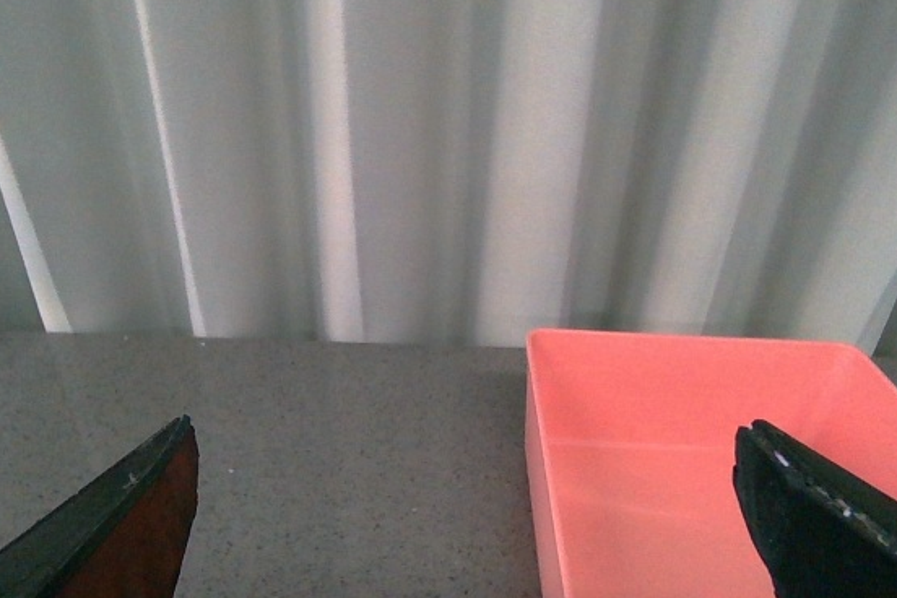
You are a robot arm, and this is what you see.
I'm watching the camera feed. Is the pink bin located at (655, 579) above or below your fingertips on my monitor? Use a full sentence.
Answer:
The pink bin located at (655, 579) appears below the fingertips in the 2D image.
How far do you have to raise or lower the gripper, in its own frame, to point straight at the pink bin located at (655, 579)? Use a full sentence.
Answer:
The up/down move of the end effector in its own frame that lines it up with the pink bin located at (655, 579) is 30.7 cm down.
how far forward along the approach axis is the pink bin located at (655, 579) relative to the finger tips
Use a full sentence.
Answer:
The pink bin located at (655, 579) lies ahead of the gripper tips, along the gripper axis, by 19.9 cm.
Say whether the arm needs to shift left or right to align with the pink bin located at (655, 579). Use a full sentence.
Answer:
To grasp the pink bin located at (655, 579), the jaws have to slide right.
